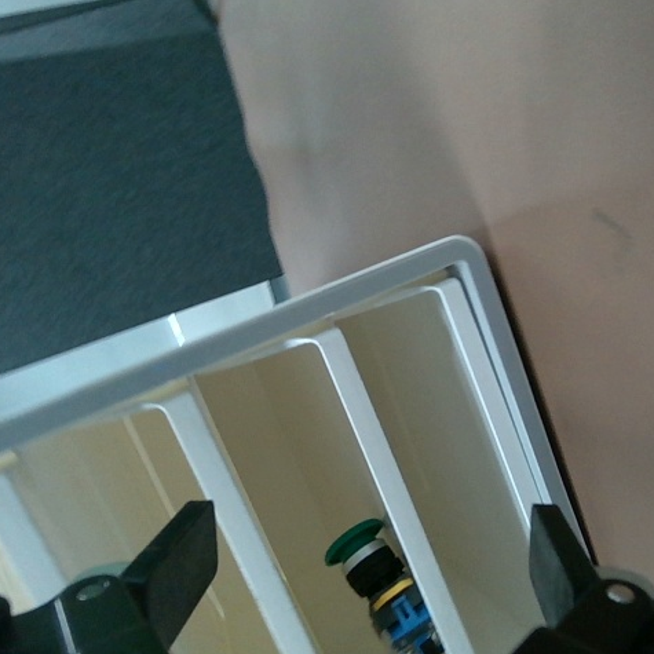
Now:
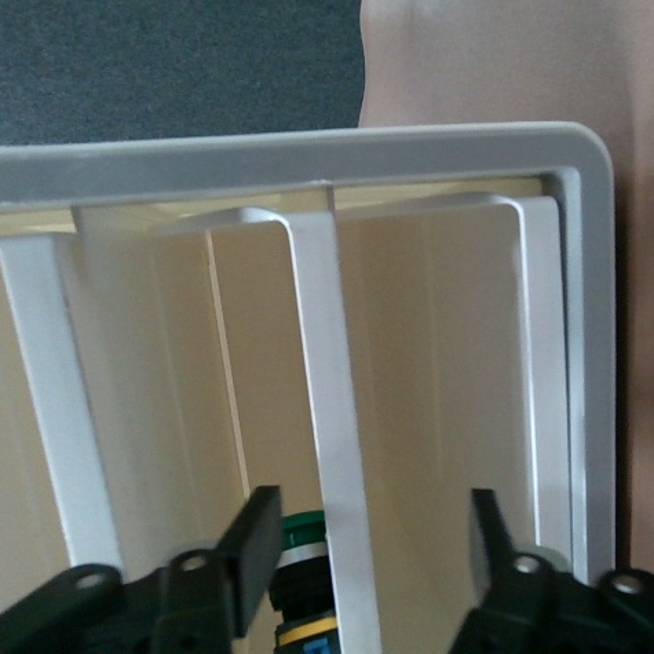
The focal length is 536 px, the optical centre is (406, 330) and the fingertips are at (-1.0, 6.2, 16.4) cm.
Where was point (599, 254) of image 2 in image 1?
[491, 301]
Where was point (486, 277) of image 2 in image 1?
[429, 332]
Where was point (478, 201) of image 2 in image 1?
[412, 292]
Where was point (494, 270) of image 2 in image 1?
[432, 328]
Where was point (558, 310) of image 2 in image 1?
[479, 340]
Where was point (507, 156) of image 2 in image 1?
[424, 266]
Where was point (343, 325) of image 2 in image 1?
[363, 389]
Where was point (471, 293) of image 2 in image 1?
[421, 344]
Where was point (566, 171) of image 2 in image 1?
[459, 262]
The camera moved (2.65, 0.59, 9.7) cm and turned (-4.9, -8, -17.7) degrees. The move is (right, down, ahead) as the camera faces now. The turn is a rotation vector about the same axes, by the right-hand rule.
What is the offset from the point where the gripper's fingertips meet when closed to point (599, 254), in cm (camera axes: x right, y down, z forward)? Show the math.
Match in image 1: (491, 301)
Lens distortion: small
With the camera's turn undone = (491, 301) rotated by (4.9, 8, 17.7) degrees = (582, 294)
Parallax in y = 294 - 254 = 40 px
Pixels from centre = 294 - 330 = -36 px
Depth = (focal length * move down - pixels from centre * move ahead) / parallax = (536 * 0.59 - (-36) * 9.7) / 40 = (316.24 - (-349.2)) / 40 = 665.44 / 40 = 16.6 cm
Right of the camera = (x - centre x) * depth / focal length = (599 - 406) * 16.6 / 536 = 6.0 cm
Down from the camera = (y - centre y) * depth / focal length = (254 - 330) * 16.6 / 536 = -2.4 cm
Offset = (right, down, depth) - fingertips = (6.0, -2.4, 16.6) - (-1.0, 6.2, 16.4) = (7.0, -8.6, 0.2) cm
Between the fingers? no
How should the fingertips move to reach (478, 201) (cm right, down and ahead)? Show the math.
Match in image 1: (412, 292)
Lens distortion: small
With the camera's turn undone = (412, 292) rotated by (4.9, 8, 17.7) degrees = (505, 261)
Parallax in y = 261 - 201 = 60 px
Pixels from centre = 261 - 330 = -69 px
Depth = (focal length * move down - pixels from centre * move ahead) / parallax = (536 * 0.59 - (-69) * 9.7) / 60 = (316.24 - (-669.3)) / 60 = 985.54 / 60 = 16.4 cm
Right of the camera = (x - centre x) * depth / focal length = (478 - 406) * 16.4 / 536 = 2.2 cm
Down from the camera = (y - centre y) * depth / focal length = (201 - 330) * 16.4 / 536 = -3.9 cm
Offset = (right, down, depth) - fingertips = (2.2, -3.9, 16.4) - (-1.0, 6.2, 16.4) = (3.2, -10.1, 0.0) cm
Between the fingers? no
